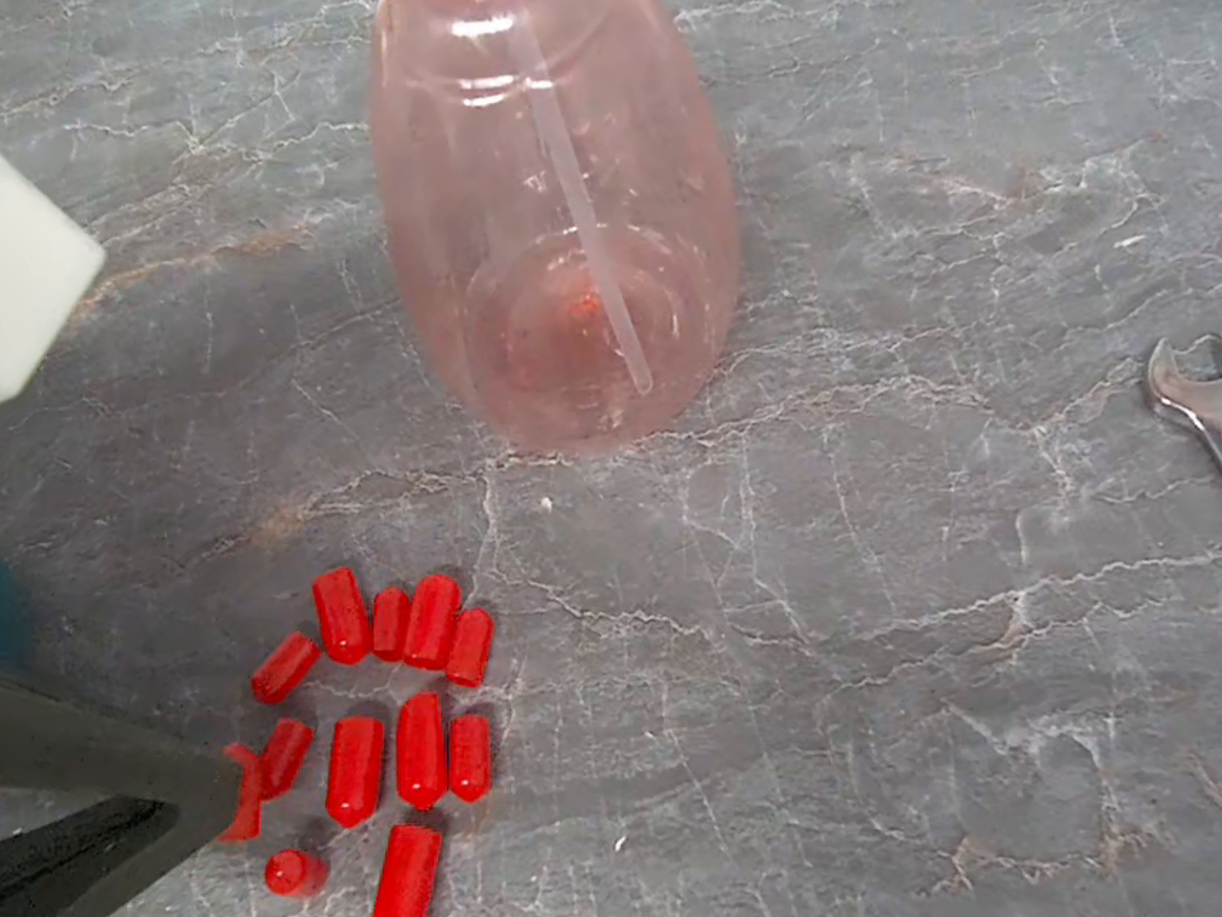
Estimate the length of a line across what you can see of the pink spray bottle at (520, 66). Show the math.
Physical span ≈ 6.4 cm
Edges: (371, 100), (677, 31)
Apparent span = √((677 − 371)² + (100 − 31)²) = 314 px
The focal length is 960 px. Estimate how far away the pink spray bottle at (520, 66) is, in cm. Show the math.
Distance = focal length × physical span / apparent span = 960 × 6.4 / 314 = 19.6 cm
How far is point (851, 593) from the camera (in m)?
0.238
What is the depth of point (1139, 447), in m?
0.243
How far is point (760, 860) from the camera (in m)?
0.216
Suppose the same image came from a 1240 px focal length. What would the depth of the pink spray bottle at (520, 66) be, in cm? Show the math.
Distance = focal length × physical span / apparent span = 1240 × 6.4 / 314 = 25.3 cm
